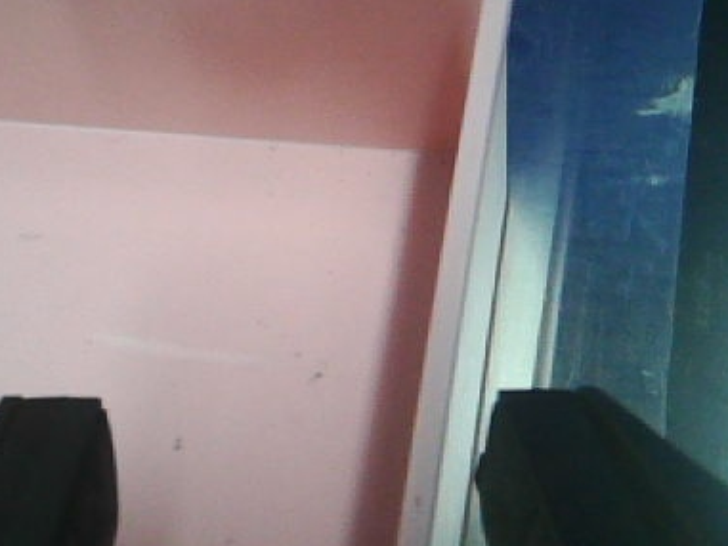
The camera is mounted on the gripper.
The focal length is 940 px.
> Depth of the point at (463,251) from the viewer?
about 13.1 cm
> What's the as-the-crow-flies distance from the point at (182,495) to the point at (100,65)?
about 10.9 cm
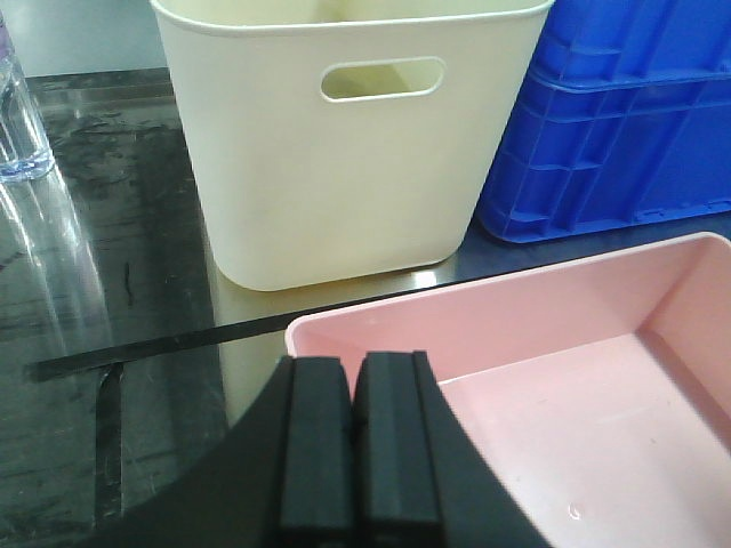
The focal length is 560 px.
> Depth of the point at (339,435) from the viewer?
about 8.6 cm
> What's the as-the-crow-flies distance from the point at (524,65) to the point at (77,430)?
about 38.8 cm
